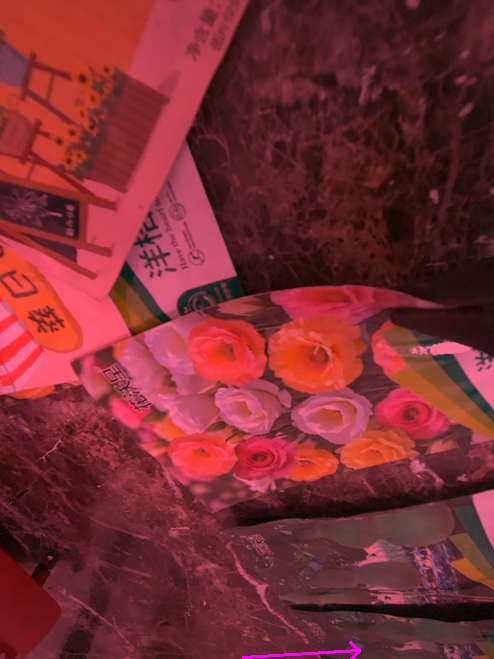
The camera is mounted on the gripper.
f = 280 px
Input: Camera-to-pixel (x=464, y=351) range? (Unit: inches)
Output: Approximately 4.2 in.
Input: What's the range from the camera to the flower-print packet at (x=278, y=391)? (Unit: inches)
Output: Approximately 4.8 in.
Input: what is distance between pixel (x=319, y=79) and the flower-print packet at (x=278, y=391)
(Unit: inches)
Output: Approximately 4.3 in.
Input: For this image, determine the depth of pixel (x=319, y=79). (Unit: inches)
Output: Approximately 3.0 in.
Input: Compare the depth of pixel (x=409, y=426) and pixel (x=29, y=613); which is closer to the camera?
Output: Pixel (x=409, y=426).
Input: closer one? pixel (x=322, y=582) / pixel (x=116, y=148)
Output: Pixel (x=116, y=148).
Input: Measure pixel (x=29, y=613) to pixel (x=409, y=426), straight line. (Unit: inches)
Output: Approximately 11.0 in.
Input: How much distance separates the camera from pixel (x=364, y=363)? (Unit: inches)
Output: Approximately 4.4 in.
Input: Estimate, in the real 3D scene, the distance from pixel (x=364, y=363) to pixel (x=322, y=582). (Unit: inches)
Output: Approximately 7.1 in.
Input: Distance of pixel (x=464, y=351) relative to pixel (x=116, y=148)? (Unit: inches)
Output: Approximately 5.3 in.
